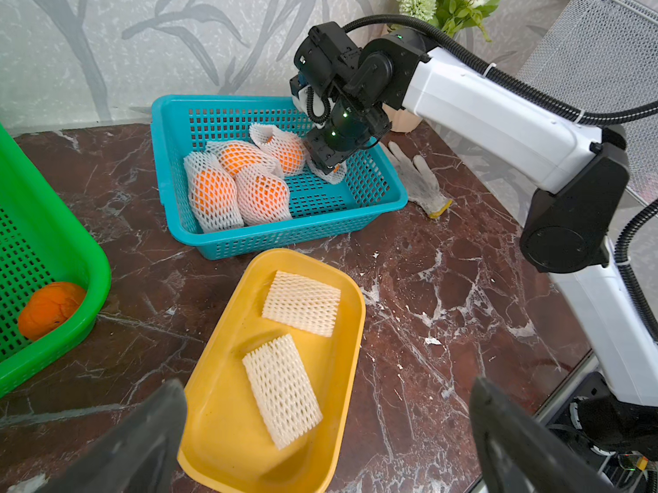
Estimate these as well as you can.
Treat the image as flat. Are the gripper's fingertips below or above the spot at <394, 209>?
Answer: Below.
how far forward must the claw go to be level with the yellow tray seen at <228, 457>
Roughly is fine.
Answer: 5 in.
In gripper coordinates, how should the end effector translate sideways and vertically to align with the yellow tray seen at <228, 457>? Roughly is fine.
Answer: Left: 4 in, down: 10 in.
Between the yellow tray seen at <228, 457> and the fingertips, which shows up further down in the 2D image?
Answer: The yellow tray seen at <228, 457>.
